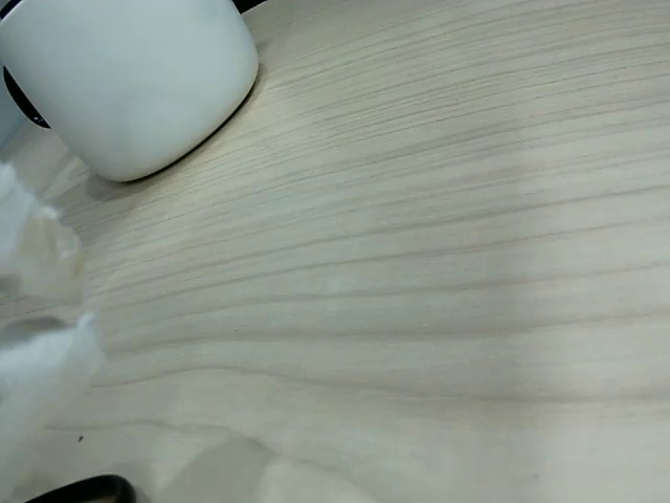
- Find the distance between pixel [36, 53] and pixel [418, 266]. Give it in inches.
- My estimate is 5.1 inches.
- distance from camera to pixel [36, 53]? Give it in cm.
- Pixel [36, 53] sits about 14.9 centimeters away.
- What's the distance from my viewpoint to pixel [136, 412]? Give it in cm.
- Roughly 12.9 centimeters.
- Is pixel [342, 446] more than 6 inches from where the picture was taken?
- no
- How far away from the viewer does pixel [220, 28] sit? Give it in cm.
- Roughly 18.5 centimeters from the viewpoint.
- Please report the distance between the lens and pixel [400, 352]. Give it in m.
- The depth is 0.105 meters.
